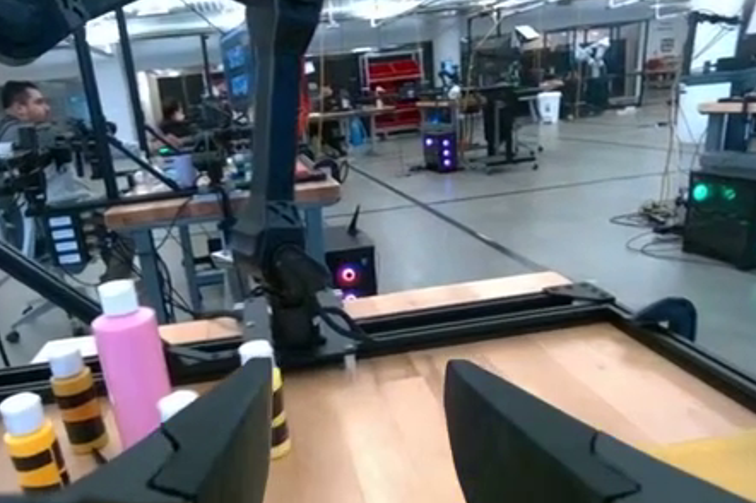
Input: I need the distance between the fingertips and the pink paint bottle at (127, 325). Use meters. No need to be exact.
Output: About 0.36 m
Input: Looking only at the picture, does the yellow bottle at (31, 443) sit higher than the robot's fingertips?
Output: No
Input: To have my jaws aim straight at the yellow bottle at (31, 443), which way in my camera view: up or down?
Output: Down
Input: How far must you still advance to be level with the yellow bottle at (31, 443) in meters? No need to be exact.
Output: About 0.24 m
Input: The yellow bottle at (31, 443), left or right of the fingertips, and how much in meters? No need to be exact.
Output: Left by 0.22 m
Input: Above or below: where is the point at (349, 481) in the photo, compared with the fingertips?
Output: Below
